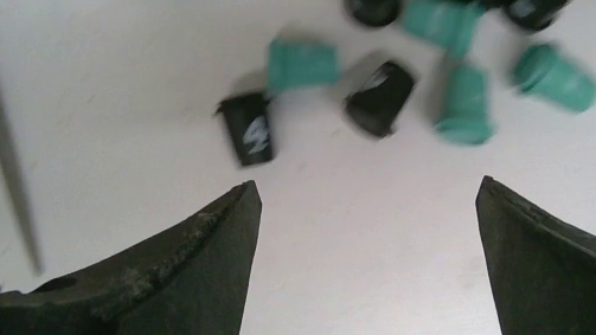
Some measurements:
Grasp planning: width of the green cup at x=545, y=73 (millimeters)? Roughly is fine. approximately 26 millimetres
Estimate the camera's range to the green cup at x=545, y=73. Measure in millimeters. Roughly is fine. approximately 270 millimetres
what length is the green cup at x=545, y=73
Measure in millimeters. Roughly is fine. approximately 50 millimetres
